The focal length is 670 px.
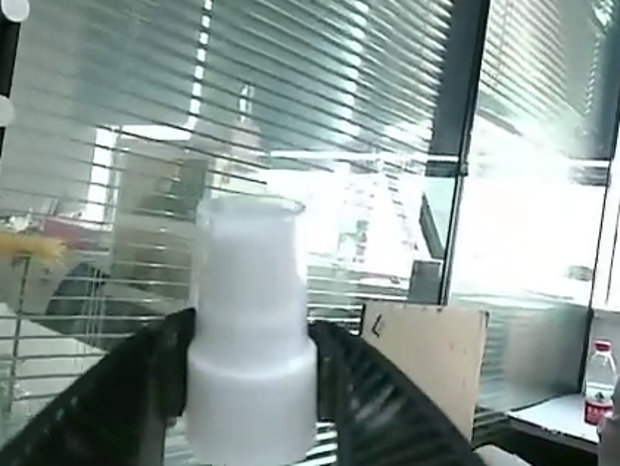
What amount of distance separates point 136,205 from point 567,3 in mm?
1162

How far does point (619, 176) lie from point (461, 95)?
2.608 ft

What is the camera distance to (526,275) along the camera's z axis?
146.3 cm

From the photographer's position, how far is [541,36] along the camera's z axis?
140.7 centimetres

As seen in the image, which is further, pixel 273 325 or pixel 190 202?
pixel 190 202

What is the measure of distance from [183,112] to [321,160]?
25.4 centimetres

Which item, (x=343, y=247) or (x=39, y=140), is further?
(x=343, y=247)

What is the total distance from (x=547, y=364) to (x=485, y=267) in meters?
0.41

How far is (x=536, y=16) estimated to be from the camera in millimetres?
1382

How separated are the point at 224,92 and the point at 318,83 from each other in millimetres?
179

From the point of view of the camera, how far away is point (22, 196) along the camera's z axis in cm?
61.2

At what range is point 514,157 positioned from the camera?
4.508 feet

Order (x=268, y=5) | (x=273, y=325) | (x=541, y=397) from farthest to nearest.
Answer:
(x=541, y=397) → (x=268, y=5) → (x=273, y=325)

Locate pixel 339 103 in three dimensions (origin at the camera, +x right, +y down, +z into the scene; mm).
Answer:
(42, -186, 966)

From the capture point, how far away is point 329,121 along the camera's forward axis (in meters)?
0.95

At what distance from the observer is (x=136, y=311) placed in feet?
2.37

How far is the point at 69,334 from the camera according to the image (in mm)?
663

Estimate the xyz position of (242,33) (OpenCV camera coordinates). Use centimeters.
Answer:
(-8.3, -24.4, 81.0)

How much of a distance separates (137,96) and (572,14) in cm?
114.9

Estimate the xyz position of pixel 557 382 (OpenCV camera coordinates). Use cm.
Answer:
(57.8, 35.1, 164.8)

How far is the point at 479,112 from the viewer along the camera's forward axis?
125.4 centimetres

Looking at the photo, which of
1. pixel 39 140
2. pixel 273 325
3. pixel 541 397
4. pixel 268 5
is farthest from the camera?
pixel 541 397

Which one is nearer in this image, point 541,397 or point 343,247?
point 343,247
